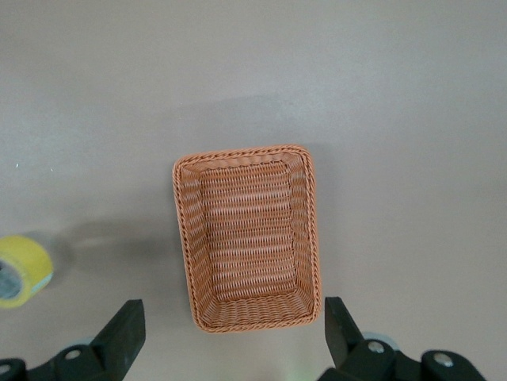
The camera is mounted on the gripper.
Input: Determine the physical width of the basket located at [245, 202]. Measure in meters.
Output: 0.241 m.
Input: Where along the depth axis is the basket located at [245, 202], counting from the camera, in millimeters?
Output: 596 mm.
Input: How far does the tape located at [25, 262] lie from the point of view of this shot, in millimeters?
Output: 540 mm.
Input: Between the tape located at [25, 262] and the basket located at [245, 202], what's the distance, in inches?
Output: 16.1 in.
